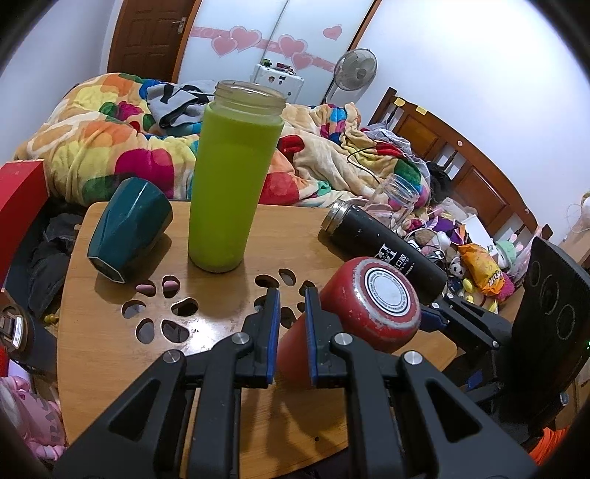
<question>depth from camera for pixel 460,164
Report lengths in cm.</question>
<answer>Around 105.4 cm.</answer>
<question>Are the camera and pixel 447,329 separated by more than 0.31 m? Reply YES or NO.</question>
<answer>NO</answer>
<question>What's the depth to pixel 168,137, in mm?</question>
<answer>Roughly 428 mm.</answer>
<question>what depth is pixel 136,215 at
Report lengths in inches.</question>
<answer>6.7 in from the camera.</answer>
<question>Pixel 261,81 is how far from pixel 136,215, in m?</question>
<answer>The distance is about 1.672 m.</answer>
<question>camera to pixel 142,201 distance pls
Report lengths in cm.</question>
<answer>Looks like 17.7 cm.</answer>
